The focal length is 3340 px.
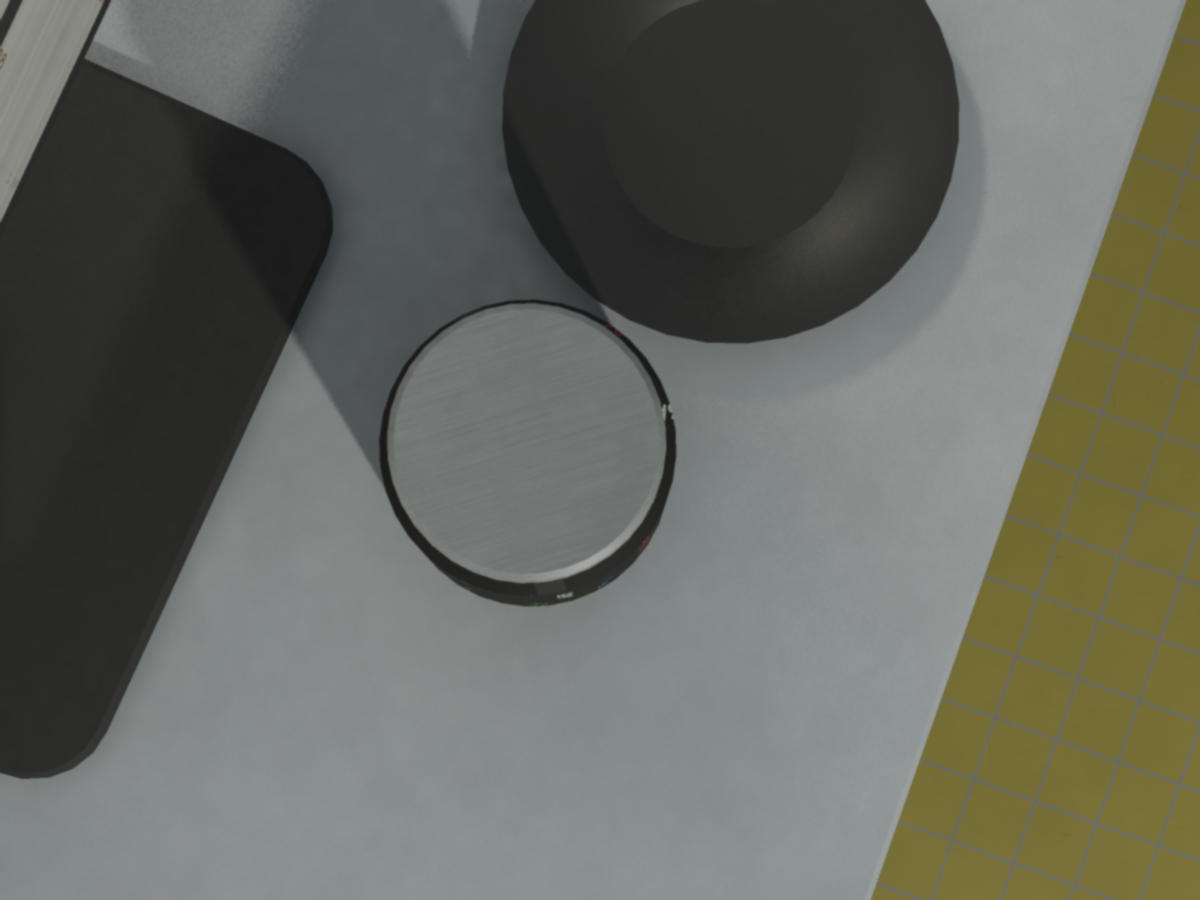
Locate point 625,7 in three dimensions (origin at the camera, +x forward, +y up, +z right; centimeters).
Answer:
(108.2, 14.3, 0.8)

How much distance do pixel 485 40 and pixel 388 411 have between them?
6.40 inches

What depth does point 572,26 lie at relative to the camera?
1078 mm

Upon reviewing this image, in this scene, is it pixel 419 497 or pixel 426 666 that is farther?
pixel 426 666

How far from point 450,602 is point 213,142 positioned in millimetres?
167

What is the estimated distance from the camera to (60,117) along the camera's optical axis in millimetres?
1077

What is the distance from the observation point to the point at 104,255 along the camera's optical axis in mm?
1073

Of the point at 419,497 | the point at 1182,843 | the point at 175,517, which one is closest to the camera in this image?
the point at 419,497

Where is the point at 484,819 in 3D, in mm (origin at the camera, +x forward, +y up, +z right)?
(1068, -118, -37)

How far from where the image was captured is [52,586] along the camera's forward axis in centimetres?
106.4

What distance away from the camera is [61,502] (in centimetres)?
106.6

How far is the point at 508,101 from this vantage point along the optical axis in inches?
42.25

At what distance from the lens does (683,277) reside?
42.23 inches

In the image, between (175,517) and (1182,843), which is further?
(1182,843)

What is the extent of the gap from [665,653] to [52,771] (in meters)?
0.199

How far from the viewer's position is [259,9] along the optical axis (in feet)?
3.577

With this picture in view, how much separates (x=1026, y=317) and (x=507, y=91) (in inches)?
7.21
